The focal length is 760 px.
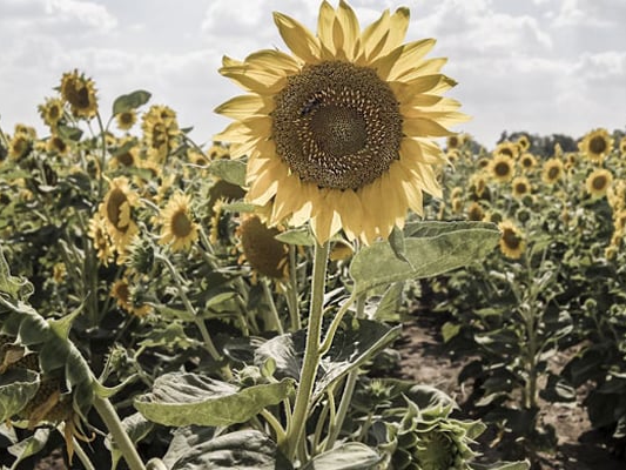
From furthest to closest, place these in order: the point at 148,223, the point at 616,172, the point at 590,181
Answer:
the point at 616,172 → the point at 590,181 → the point at 148,223

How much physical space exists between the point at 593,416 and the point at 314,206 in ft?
10.3

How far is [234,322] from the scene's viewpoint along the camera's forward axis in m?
2.94

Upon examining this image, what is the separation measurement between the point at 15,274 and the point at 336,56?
378cm

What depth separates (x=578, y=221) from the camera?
563 centimetres

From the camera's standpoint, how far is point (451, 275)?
241 inches

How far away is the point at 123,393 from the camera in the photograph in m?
3.37

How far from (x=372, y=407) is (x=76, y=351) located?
883mm

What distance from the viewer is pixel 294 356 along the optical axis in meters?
1.37

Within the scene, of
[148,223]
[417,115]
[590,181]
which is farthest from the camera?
[590,181]

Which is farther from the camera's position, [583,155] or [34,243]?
[583,155]

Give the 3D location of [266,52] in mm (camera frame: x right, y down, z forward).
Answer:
(-68, -266, 1107)

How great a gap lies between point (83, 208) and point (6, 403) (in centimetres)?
297

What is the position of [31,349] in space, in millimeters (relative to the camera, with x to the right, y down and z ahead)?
(-396, 161, 1069)

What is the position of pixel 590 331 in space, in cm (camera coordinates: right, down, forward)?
(159, 55, 435)

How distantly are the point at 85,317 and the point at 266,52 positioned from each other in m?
2.79

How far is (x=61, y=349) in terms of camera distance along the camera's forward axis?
1.05m

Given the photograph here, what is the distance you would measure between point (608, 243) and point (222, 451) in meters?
4.81

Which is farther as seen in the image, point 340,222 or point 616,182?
point 616,182

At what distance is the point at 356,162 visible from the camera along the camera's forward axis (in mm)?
1202

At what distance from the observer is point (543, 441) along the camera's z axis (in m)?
3.66

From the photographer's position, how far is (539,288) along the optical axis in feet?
12.9

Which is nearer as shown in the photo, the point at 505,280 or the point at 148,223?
the point at 148,223
